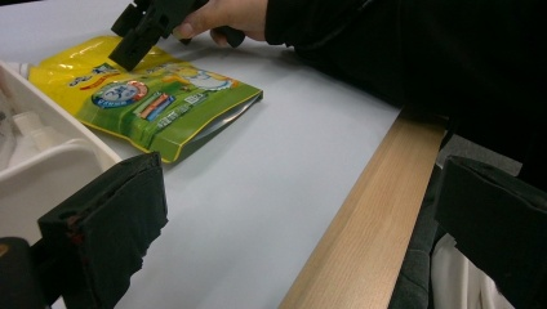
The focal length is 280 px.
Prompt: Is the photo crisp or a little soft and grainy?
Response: A little soft and grainy

Prompt: Which one is more in the foreground, the pouch at (160, 103) or the spot at pixel (391, 169)?
Response: the pouch at (160, 103)

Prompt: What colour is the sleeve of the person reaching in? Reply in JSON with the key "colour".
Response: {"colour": "black"}

Prompt: how far away is the spot at pixel (69, 137) from the pouch at (160, 103)
Report lengths in inches.
Response: 2.9 inches

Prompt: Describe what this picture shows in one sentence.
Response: A hand holding a black device reaches over a yellow and green packet on a white table, with dark gripper jaws at the edges of the view.

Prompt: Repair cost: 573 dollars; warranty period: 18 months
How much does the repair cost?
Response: 573 dollars

